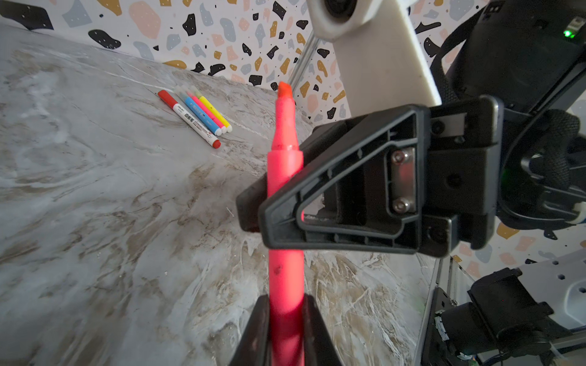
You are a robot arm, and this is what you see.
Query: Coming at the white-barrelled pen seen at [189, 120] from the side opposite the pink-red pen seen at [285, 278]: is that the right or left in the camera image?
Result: Left
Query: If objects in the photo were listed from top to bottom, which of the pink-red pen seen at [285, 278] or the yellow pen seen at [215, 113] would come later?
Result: The pink-red pen
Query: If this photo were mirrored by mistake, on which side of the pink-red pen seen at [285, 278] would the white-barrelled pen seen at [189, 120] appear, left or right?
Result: Right
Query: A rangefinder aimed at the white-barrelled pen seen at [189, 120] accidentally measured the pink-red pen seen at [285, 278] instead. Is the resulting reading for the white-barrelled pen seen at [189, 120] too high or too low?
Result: Too low
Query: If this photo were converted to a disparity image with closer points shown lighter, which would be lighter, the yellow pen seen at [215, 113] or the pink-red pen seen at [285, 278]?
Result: The pink-red pen
